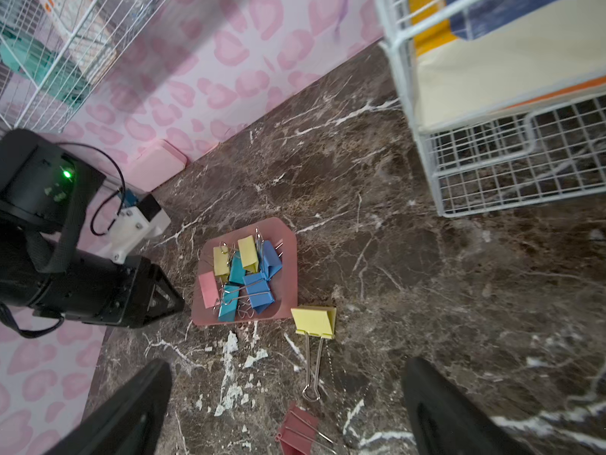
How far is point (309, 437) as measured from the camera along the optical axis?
0.247 metres

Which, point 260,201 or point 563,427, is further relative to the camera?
point 260,201

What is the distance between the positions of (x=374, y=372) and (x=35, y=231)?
1.083ft

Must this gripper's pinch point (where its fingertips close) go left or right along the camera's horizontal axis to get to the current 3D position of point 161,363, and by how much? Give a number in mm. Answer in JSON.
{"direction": "left", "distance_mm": 43}

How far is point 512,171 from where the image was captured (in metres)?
0.260

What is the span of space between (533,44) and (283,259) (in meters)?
0.312

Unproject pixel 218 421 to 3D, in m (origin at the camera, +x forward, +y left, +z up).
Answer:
(0.345, 0.119, -0.253)

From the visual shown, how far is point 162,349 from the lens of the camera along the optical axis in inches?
18.30

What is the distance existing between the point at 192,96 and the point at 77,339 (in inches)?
24.62

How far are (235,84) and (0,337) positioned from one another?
0.707 metres

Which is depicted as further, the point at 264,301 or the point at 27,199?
the point at 264,301

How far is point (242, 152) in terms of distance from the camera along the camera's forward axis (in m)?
0.544

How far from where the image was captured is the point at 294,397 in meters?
0.302

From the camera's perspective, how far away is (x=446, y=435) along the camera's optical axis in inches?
3.00

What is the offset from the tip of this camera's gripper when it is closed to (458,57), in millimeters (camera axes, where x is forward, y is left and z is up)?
(36, -83, 128)

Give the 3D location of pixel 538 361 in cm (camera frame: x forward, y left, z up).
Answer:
(21.2, -18.1, -9.7)

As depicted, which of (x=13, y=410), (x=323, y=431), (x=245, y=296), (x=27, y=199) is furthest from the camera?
(x=13, y=410)

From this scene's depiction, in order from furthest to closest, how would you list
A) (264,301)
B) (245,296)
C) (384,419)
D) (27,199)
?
1. (245,296)
2. (264,301)
3. (384,419)
4. (27,199)

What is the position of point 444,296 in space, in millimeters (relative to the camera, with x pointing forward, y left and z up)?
(259, -135, -62)

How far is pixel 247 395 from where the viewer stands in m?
0.335

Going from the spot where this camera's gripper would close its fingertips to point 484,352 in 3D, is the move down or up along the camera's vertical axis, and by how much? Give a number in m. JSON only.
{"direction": "down", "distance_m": 0.049}

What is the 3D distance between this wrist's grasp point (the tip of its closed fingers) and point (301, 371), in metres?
0.240

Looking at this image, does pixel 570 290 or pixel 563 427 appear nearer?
pixel 563 427

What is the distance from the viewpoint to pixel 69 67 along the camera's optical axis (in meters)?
0.344

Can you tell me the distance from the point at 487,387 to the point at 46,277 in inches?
14.68

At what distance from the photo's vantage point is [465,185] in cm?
27.9

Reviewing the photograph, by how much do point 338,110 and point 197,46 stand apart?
0.284m
